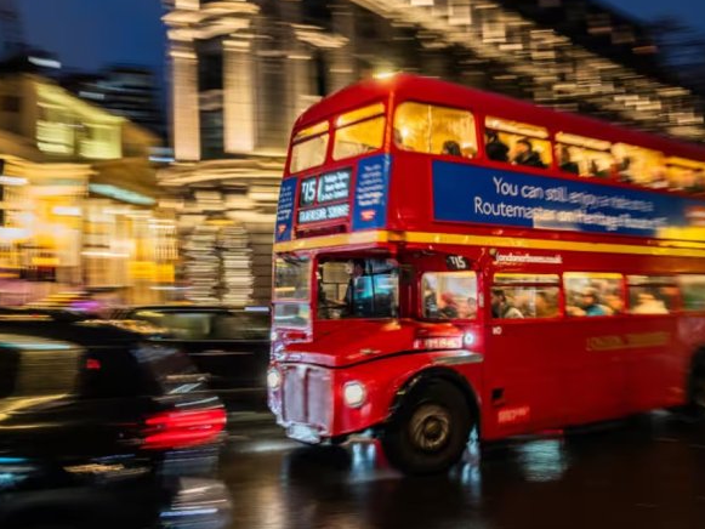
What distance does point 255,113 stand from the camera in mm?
26467

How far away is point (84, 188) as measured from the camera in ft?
131

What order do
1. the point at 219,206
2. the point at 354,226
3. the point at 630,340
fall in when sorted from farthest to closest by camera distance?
the point at 219,206 > the point at 630,340 > the point at 354,226

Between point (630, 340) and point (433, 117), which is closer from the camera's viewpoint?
point (433, 117)

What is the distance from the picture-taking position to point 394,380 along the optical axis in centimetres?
770

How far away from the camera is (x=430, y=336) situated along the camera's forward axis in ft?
26.8

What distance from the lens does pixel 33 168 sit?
38618 millimetres

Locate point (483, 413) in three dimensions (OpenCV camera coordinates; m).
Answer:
(1.49, 1.69, 8.42)

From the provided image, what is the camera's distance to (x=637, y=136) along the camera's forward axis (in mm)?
10698

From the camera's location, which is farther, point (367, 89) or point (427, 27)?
point (427, 27)

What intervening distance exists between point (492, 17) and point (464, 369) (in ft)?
95.0

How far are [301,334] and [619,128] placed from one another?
17.9 feet

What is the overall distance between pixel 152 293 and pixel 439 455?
1441 inches

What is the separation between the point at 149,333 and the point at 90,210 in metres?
31.8

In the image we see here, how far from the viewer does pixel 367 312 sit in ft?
28.2

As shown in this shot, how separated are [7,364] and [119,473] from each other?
2.86ft

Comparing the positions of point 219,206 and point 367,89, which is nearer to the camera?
point 367,89

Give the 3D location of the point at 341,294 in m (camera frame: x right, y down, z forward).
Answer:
(-0.13, 0.35, 8.76)

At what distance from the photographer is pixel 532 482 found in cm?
751

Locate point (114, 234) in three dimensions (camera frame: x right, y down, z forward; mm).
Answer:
(-13693, -1712, 43264)

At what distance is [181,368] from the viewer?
4.79 m

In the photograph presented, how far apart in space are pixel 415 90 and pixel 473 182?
1.25 metres

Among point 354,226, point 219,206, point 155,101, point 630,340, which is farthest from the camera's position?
point 155,101
